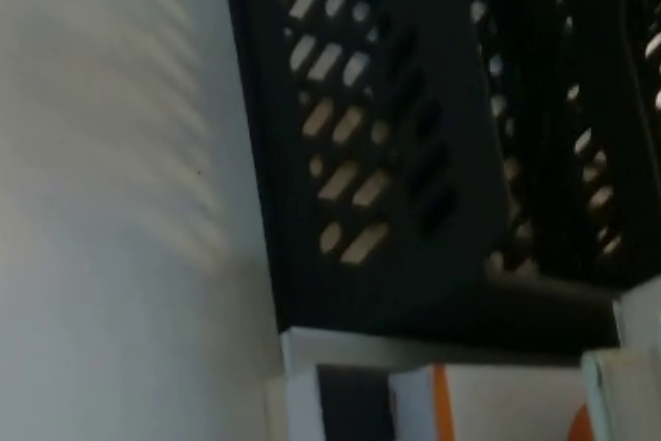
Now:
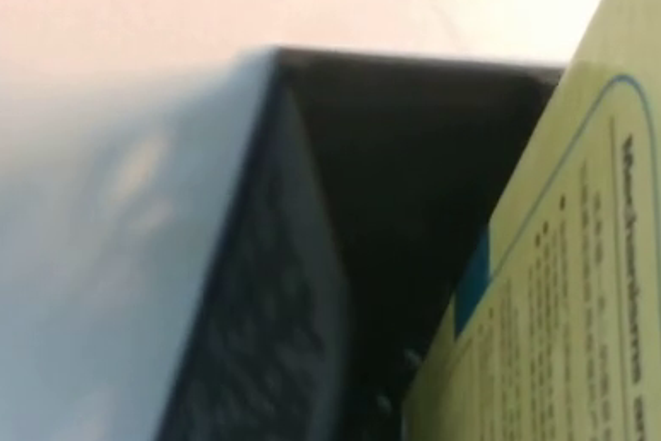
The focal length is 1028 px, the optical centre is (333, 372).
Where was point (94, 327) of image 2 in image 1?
out of view
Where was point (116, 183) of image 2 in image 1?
out of view
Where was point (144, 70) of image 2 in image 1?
out of view
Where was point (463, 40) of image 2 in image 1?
out of view
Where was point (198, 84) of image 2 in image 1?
out of view
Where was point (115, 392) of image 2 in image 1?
out of view
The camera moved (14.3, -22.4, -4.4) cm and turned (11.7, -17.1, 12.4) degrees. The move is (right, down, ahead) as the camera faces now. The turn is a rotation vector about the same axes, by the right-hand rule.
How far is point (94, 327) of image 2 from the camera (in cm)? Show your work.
Match in image 1: out of view, so can't triangulate
Depth by eye ≈ 40.4 cm
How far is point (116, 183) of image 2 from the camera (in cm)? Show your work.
Match in image 1: out of view, so can't triangulate
Depth by eye ≈ 33.8 cm
